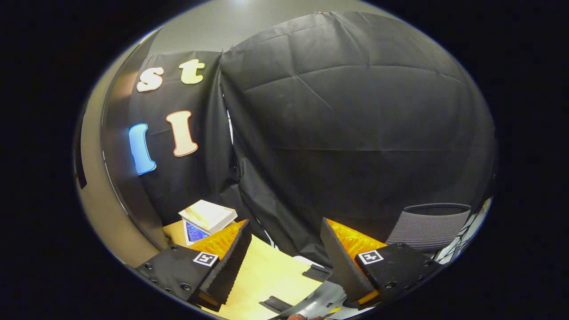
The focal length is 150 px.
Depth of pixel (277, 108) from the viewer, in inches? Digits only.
22.6
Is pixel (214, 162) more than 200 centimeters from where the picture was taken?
no
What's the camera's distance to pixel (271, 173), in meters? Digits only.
0.753
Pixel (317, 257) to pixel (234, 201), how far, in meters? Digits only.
0.788
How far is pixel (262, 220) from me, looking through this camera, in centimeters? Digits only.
92.7
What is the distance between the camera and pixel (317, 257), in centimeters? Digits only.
82.6
